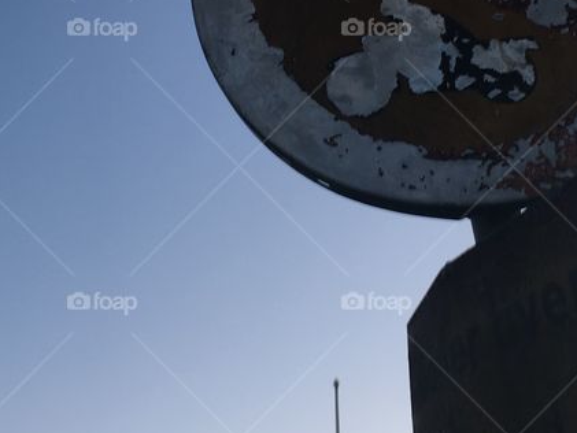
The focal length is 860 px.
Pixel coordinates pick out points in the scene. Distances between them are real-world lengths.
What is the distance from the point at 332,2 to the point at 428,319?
7.31 feet

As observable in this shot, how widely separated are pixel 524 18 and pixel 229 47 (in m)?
2.01

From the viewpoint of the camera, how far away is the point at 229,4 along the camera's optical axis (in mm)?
5819

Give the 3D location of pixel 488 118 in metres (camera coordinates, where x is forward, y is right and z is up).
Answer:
(5.54, 1.32, 0.65)

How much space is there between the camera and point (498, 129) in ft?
18.2

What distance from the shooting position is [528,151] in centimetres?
547

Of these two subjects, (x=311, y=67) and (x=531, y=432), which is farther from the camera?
(x=311, y=67)

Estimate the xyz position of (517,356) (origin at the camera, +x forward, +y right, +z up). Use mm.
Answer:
(4916, 1302, -790)

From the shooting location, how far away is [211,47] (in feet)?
18.9

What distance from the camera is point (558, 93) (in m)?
5.50

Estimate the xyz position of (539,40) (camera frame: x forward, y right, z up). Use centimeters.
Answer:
(558, 169, 118)

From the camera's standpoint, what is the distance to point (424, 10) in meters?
5.64

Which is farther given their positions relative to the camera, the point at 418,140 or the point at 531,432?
the point at 418,140

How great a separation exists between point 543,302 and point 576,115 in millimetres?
1366

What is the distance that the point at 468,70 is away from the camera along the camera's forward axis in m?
5.57

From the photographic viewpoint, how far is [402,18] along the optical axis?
5.66 metres

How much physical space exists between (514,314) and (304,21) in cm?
238

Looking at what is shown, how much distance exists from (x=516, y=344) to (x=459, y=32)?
2085 mm

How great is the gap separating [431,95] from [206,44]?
61.5 inches

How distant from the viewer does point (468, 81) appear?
5.56 meters
